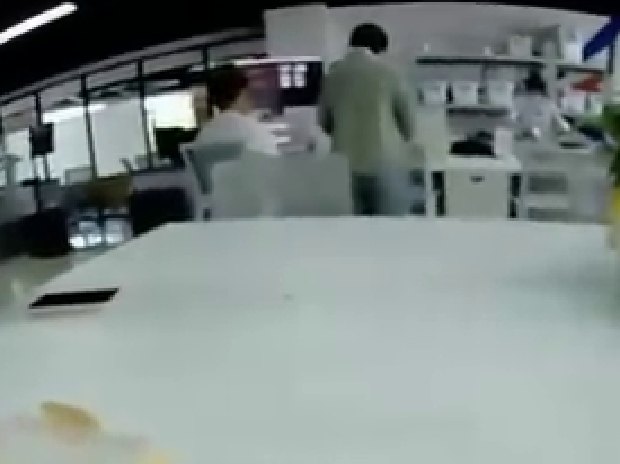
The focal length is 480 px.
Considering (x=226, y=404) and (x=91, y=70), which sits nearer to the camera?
(x=226, y=404)

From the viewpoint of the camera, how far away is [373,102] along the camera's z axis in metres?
2.86

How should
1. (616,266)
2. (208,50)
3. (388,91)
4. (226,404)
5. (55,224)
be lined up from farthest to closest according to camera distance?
(208,50)
(55,224)
(388,91)
(616,266)
(226,404)

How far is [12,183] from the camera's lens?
4.79m

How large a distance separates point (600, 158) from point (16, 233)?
5.42 metres

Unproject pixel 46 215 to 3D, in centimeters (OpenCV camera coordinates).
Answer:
(-281.3, -27.6, 460.3)

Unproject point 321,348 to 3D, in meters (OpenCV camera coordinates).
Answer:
(0.013, 0.123, 0.498)

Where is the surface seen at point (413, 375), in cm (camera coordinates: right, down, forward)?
(10.0, 13.1, 42.9)

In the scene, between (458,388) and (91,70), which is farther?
(91,70)

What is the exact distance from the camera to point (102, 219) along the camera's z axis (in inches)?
184.36

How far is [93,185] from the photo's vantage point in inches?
186.77

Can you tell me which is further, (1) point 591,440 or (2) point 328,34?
(2) point 328,34

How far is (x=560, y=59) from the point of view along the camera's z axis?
4.47 metres

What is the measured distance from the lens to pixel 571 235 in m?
1.00

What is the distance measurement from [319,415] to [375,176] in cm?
260.2

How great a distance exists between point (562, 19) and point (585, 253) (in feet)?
16.30

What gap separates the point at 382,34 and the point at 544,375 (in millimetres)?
3012

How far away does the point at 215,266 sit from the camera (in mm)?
848

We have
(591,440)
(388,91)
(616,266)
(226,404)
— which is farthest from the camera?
(388,91)

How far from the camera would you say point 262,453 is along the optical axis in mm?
321

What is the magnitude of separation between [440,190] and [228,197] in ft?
7.35

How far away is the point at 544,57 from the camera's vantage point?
4.55m

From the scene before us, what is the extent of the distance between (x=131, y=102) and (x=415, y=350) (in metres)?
5.33
